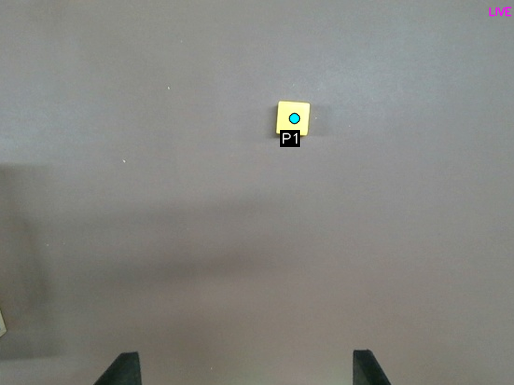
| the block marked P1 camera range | 23 inches |
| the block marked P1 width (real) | 2 inches |
